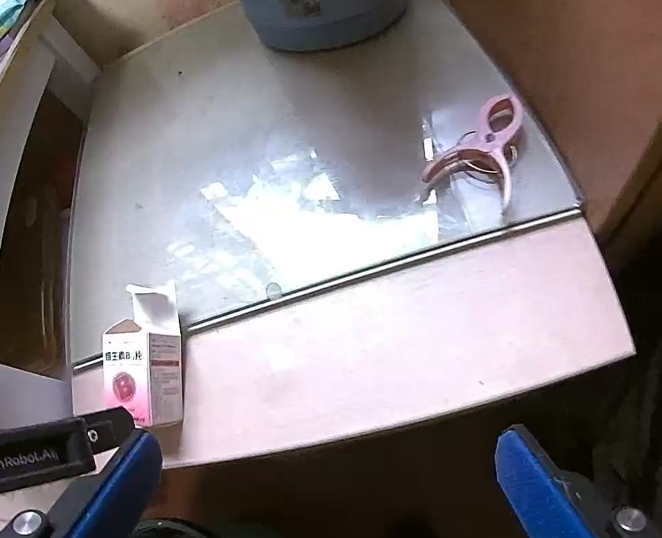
the spot at (581, 73) camera range:
7.5 inches
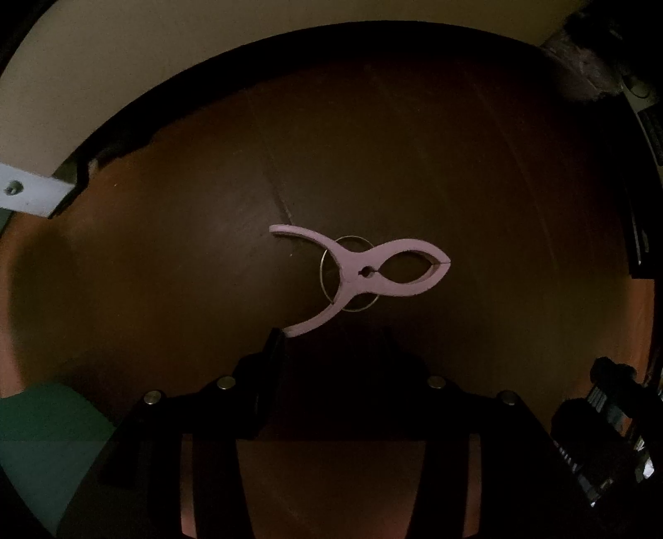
the spot at (271, 455) camera range:
5.3 inches
